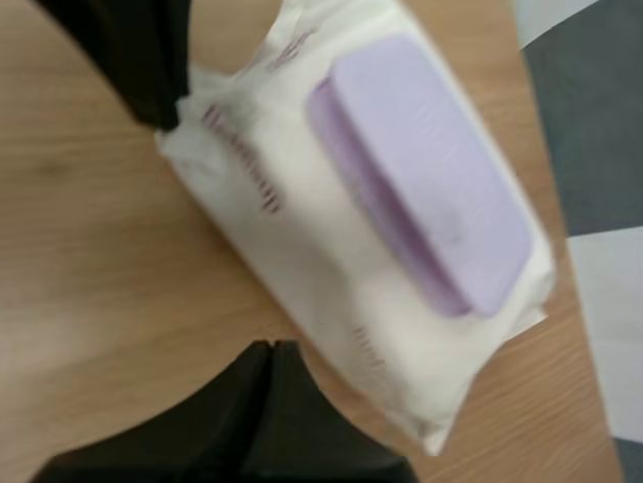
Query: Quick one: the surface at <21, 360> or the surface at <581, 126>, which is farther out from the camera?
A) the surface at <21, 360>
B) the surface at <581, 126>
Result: B)
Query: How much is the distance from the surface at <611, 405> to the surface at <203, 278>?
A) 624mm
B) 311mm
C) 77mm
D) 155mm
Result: B)
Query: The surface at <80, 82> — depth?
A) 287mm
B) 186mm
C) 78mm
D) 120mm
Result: B)
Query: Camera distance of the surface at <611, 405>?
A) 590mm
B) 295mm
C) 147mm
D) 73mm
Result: B)
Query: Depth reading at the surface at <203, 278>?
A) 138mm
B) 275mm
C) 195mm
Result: C)
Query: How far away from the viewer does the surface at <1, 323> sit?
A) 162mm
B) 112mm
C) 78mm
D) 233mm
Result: A)
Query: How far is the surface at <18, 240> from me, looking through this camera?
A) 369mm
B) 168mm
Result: B)
